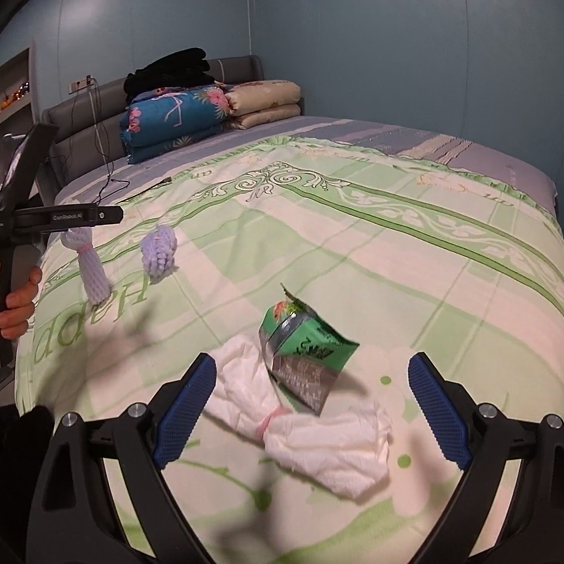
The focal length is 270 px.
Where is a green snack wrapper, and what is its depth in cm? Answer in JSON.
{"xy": [305, 353], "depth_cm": 16.7}
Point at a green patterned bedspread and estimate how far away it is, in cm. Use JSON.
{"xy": [411, 255], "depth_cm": 30.3}
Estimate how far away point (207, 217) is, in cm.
43.6
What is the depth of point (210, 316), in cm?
25.9
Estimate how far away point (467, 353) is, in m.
0.188
